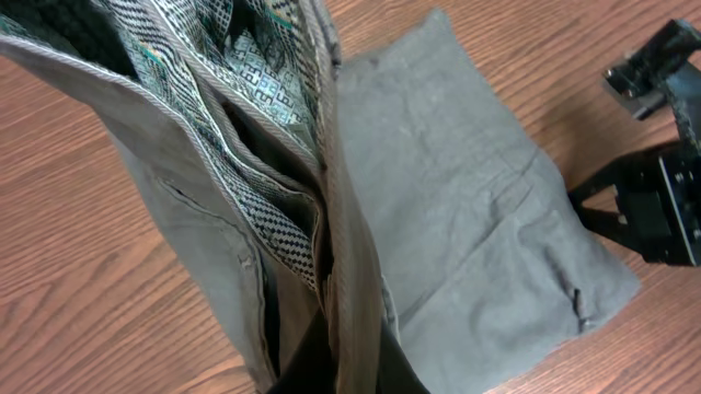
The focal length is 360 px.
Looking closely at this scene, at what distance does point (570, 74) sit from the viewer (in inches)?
12.39

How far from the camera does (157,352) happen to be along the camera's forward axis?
280 mm

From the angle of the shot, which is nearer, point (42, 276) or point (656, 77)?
point (656, 77)

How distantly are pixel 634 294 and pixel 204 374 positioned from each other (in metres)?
0.36

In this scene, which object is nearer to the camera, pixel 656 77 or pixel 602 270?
pixel 656 77

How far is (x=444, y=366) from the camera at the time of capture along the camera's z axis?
0.27 m

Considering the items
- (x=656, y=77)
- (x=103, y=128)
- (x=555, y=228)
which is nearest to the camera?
(x=656, y=77)

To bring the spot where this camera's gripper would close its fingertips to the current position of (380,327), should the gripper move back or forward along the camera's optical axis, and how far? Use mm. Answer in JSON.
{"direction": "back", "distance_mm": 19}

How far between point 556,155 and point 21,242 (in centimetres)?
45.0

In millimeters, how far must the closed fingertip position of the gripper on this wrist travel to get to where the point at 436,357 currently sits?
200

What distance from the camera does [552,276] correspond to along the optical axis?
27.0cm

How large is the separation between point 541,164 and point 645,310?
0.15 meters

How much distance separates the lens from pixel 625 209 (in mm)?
217

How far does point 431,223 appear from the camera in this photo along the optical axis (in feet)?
0.87

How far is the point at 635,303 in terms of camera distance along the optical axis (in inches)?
11.74

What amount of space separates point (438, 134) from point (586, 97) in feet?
0.50

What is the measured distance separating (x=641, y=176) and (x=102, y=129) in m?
0.39

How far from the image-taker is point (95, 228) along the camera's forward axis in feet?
0.94

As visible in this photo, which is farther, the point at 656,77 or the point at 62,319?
the point at 62,319

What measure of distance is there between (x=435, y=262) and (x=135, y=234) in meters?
0.24

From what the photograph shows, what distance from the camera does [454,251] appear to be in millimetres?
267

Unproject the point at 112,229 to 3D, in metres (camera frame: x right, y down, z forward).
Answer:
(-0.195, 0.026, 0.287)

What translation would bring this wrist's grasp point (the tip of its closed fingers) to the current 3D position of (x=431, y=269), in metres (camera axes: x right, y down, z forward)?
(0.059, 0.020, 0.169)

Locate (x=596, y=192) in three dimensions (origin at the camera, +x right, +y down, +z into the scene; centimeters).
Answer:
(17.7, -0.4, 25.5)

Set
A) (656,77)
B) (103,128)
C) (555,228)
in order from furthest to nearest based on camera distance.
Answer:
1. (103,128)
2. (555,228)
3. (656,77)

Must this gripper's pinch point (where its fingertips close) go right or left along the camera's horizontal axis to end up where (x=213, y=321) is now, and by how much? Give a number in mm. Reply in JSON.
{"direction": "left", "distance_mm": 110}

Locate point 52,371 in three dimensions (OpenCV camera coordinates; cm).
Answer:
(-23.4, 13.6, 27.5)
